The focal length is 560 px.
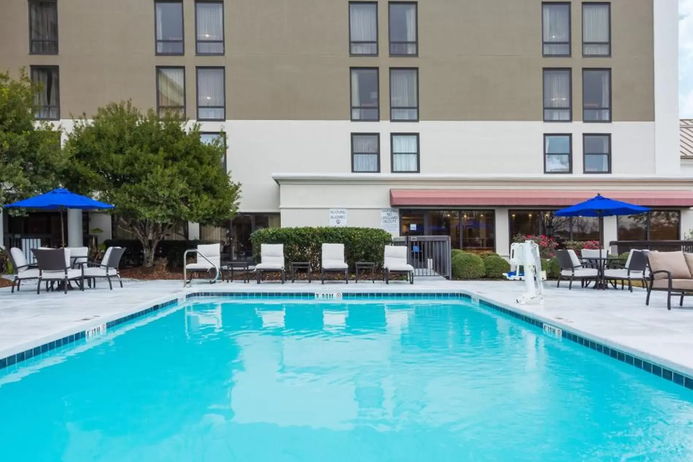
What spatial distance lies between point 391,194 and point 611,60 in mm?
10238

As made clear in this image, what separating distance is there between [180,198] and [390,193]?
751 centimetres

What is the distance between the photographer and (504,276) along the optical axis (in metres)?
15.5

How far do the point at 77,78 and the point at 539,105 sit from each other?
17259 millimetres

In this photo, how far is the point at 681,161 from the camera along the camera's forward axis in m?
28.0

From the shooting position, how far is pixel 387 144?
2147 cm

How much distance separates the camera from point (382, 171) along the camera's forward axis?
2135 cm

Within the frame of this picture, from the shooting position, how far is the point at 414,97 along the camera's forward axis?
21.7 meters

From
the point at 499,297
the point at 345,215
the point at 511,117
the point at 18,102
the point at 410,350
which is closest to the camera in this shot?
the point at 410,350

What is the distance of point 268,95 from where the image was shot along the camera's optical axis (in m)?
21.2

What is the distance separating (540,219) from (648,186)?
401 cm

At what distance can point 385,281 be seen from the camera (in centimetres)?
1397

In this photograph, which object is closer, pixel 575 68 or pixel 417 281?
pixel 417 281

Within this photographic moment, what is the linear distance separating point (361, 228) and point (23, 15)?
15.4 metres

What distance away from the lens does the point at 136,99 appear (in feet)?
67.9

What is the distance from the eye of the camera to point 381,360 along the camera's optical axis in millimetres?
6090

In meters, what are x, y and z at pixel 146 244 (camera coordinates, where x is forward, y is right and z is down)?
(17.52, -6.32, 0.42)

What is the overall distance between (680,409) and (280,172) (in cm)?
1787

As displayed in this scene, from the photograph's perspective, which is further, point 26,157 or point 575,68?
point 575,68

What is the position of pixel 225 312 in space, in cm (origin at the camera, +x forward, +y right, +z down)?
(1002, -219, 147)

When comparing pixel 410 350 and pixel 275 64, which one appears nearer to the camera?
pixel 410 350

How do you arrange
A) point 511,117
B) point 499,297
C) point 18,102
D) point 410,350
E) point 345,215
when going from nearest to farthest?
1. point 410,350
2. point 499,297
3. point 18,102
4. point 345,215
5. point 511,117

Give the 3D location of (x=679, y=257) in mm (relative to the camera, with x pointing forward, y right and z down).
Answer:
(9655, 5573, 447)
